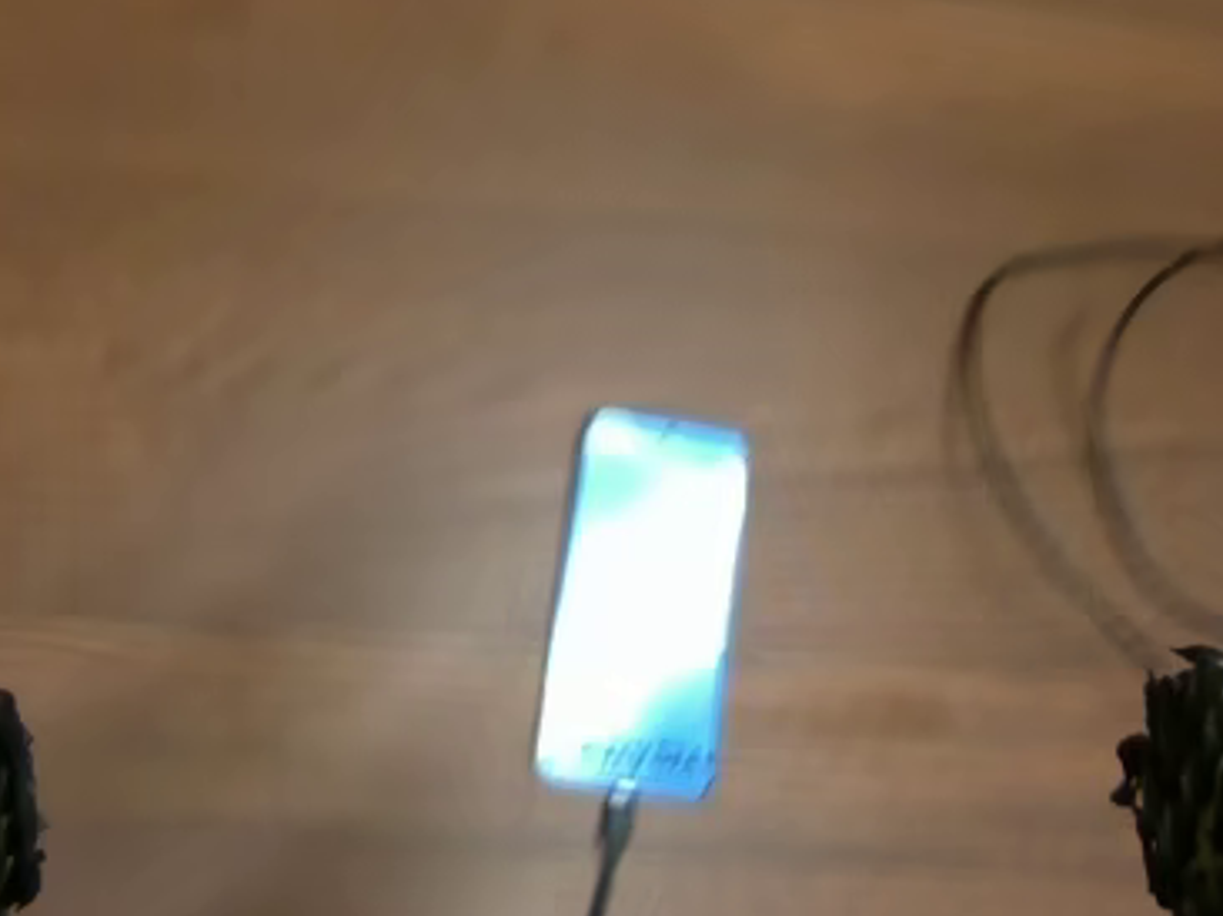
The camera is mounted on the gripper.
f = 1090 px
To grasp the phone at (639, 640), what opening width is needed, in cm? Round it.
Approximately 8 centimeters.
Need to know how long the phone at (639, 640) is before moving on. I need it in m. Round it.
0.16 meters end to end.
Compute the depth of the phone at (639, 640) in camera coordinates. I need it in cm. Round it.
That's 47 centimeters.
